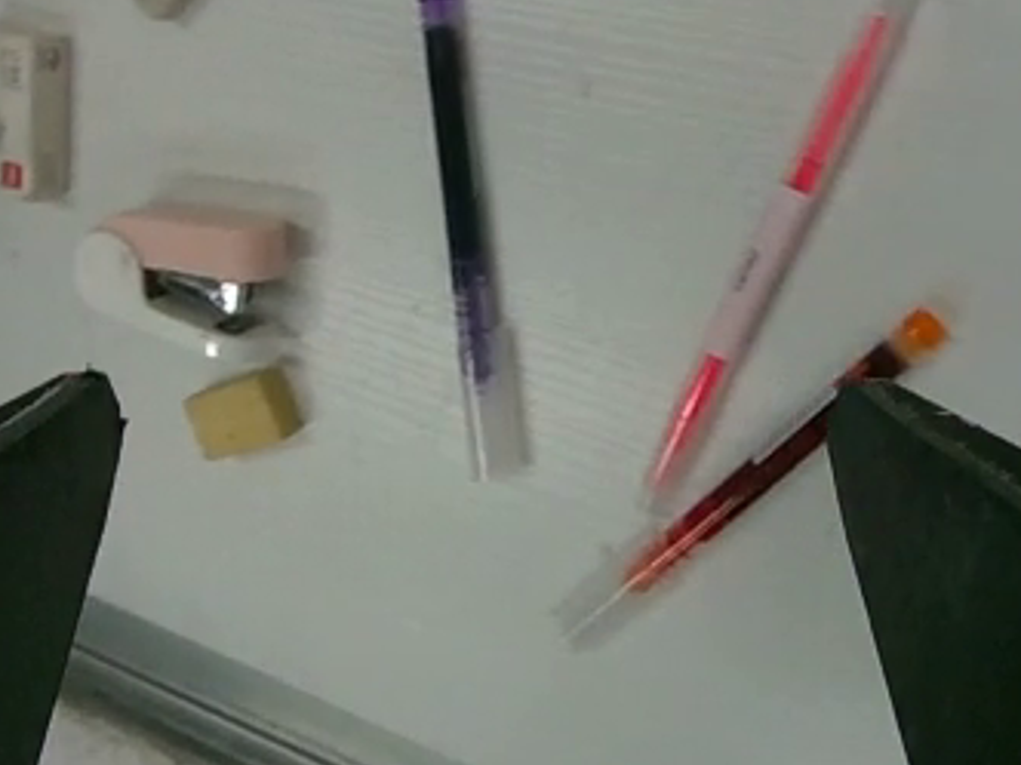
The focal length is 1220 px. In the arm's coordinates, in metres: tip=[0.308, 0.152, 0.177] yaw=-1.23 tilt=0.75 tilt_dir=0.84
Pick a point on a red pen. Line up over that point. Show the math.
Red pen: at (841, 109)
Where the gripper would land: (763, 183)
Gap right in the image ≈ 0.018 m
Gap up in the image ≈ 0.019 m
Image right, in the arm's axes = (cos(yaw), sin(yaw)) = (cos(-1.23), sin(-1.23)) = (0.334, -0.942)
Image up, in the arm's axes = (-sin(yaw), cos(yaw)) = (0.942, 0.334)
Move = gap right × image right + gap up × image up = 0.018 × (0.334, -0.942) + 0.019 × (0.942, 0.334) = (0.024, -0.011) m
Target = tip + move = (0.308, 0.152) + (0.024, -0.011) = (0.332, 0.141) m
Length of the move = √(0.024² + (-0.011)²) = 0.026 m
Lined up already (within 0.02 m)? 0.026 ≥ 0.02, so no
